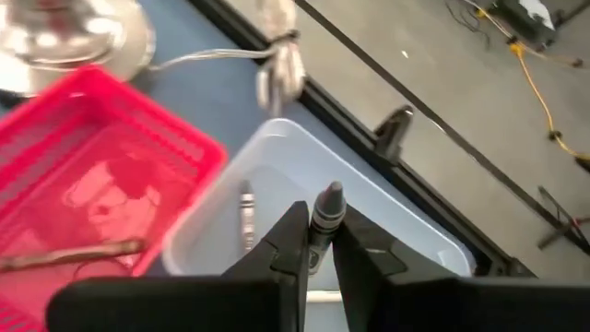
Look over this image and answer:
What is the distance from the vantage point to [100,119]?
8.71 inches

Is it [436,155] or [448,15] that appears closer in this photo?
[436,155]

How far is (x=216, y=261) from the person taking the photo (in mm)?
223

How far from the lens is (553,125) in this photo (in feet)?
6.208

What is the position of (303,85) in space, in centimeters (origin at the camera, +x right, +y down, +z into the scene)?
(1.0, -7.8, 29.2)

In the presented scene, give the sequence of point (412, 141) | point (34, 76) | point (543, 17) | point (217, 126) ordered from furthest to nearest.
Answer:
point (543, 17) → point (412, 141) → point (217, 126) → point (34, 76)

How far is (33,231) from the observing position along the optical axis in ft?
0.634

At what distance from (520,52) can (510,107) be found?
587 mm

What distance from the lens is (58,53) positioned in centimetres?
20.4

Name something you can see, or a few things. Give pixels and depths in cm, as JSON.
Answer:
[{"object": "grey crayon", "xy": [323, 214], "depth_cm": 8.7}]

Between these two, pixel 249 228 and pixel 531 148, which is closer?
pixel 249 228

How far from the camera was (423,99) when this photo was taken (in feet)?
5.196

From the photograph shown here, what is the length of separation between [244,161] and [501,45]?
2512 mm

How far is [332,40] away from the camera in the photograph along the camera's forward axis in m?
1.514

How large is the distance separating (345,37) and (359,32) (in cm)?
11.5

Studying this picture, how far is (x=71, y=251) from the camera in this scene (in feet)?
0.623

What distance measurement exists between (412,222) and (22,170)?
0.881 feet

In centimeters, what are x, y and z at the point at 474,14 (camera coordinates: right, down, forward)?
(129.0, -107.7, 211.9)
